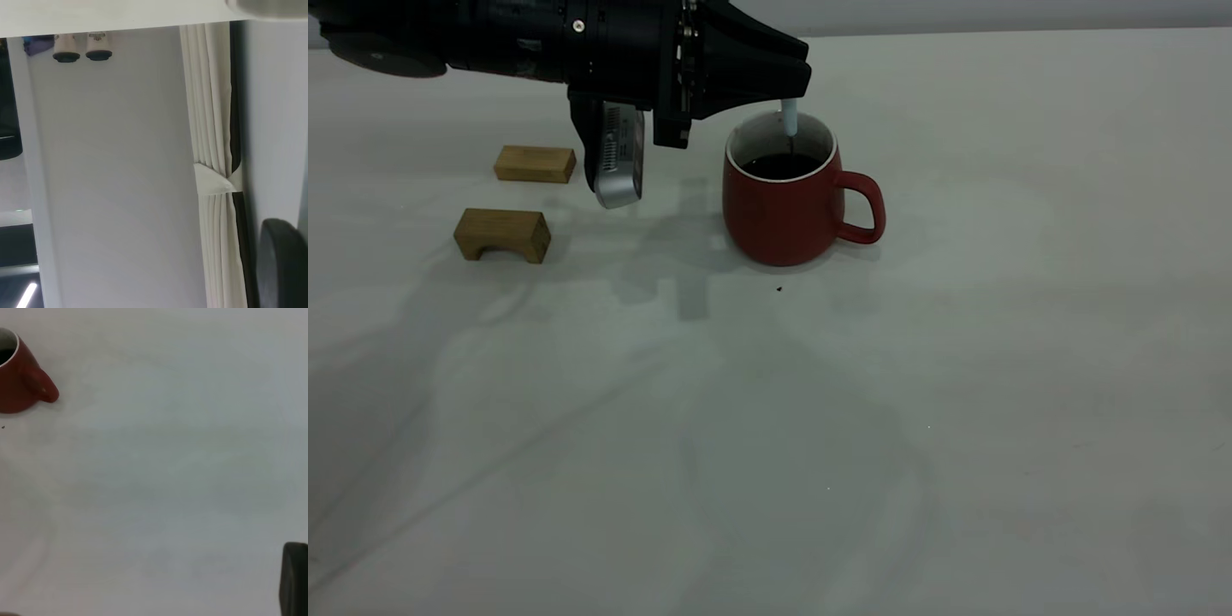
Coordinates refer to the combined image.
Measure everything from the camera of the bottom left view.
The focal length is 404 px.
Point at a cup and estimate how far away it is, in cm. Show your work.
Location: (5, 382)
Opposite edges: (16, 334), (16, 412)
Apparent size = 412 - 334 = 78 px
True size: about 10.8 cm
Depth = focal length * true size / apparent size = 404 * 10.8 / 78 = 55.9 cm
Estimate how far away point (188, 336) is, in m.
0.651
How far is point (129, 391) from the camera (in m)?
0.599
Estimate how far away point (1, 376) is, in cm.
51.8
